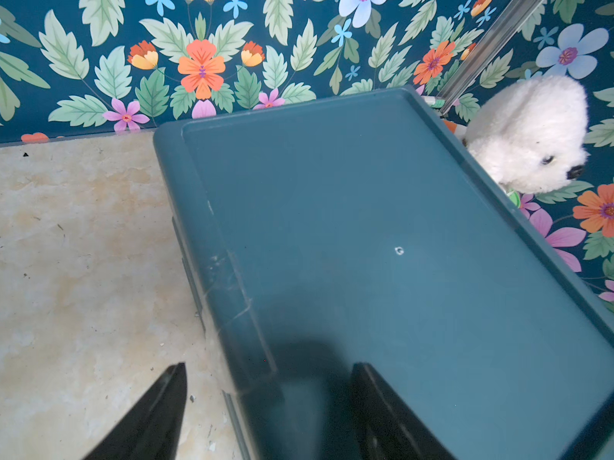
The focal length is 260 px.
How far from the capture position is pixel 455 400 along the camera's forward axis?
0.368 feet

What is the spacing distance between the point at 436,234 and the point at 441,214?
0.048 feet

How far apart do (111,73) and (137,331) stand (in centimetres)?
32.2

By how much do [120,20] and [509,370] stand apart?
462mm

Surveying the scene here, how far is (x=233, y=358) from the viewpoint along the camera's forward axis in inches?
3.35

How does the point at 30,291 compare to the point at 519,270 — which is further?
the point at 30,291

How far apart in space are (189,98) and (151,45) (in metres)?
0.086

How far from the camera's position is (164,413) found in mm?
71

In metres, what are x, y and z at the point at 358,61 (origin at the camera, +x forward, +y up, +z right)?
(0.505, 0.299, 0.092)

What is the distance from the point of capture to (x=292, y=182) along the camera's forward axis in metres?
0.136

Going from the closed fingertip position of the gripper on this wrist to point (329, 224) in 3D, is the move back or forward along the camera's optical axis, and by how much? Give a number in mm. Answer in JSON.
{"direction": "forward", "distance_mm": 38}

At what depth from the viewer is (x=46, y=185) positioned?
294mm

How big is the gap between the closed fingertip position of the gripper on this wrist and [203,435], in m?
0.220

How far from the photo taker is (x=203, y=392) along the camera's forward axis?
25.5cm

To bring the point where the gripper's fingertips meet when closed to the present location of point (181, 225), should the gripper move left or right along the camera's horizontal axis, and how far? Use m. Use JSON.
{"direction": "left", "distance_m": 0.042}

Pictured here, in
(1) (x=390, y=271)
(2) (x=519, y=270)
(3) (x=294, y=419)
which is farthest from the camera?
(2) (x=519, y=270)

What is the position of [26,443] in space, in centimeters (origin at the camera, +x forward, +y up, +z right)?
(19.5, -17.9, -25.0)

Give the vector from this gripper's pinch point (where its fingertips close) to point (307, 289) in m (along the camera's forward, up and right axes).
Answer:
(0.018, 0.027, 0.012)

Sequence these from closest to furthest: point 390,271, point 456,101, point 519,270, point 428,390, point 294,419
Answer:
point 294,419 < point 428,390 < point 390,271 < point 519,270 < point 456,101

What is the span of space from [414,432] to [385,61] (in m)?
0.602

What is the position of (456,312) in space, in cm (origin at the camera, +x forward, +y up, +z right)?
(13.2, -3.7, 6.9)

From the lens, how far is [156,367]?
0.249 m

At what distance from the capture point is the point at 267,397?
82 millimetres

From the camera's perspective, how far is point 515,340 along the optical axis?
0.446 ft

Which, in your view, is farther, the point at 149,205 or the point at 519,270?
the point at 149,205

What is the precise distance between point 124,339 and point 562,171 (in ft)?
1.732
